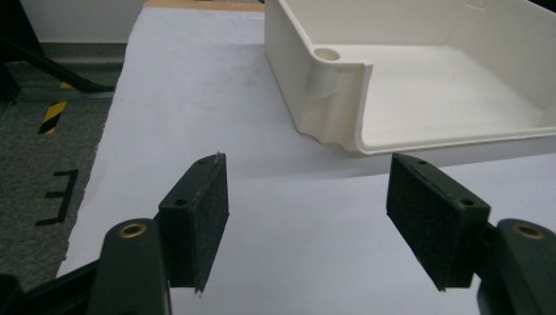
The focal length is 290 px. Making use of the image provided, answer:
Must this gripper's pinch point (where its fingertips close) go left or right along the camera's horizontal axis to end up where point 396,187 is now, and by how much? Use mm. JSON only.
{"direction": "right", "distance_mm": 31}

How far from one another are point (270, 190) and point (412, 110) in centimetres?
17.4

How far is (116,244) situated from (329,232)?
0.136 m

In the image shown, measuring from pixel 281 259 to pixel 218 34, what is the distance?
28.1cm

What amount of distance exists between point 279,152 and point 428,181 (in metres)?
0.144

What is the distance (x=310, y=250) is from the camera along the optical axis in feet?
0.549

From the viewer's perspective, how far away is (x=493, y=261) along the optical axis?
0.206ft

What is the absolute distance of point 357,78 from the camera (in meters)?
0.171

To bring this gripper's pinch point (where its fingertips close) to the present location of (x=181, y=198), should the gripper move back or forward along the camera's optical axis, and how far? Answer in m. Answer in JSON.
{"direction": "back", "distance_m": 0.042}

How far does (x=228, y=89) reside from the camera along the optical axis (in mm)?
266

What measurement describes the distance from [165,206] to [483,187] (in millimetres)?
240

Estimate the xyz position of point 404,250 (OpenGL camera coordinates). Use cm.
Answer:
(7.7, -5.7, -17.4)

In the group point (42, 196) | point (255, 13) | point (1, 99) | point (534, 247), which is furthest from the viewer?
point (1, 99)

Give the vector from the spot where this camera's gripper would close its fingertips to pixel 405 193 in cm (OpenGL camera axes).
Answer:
(3.1, -0.4, 2.2)

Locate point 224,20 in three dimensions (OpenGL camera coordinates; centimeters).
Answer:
(-7.0, 17.9, -37.0)

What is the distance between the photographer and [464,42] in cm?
37.7

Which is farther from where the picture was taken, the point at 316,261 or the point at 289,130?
the point at 289,130

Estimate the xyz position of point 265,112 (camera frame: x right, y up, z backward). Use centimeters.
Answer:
(-1.2, 4.0, -25.0)

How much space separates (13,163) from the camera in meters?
0.916

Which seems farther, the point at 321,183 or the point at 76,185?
the point at 76,185

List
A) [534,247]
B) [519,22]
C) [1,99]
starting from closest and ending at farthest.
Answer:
1. [534,247]
2. [519,22]
3. [1,99]

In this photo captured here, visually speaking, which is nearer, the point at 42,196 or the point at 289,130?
the point at 289,130

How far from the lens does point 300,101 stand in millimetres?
207

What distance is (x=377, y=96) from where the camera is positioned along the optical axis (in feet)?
0.943

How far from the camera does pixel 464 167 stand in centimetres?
23.2

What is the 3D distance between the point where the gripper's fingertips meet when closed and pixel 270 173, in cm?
9.1
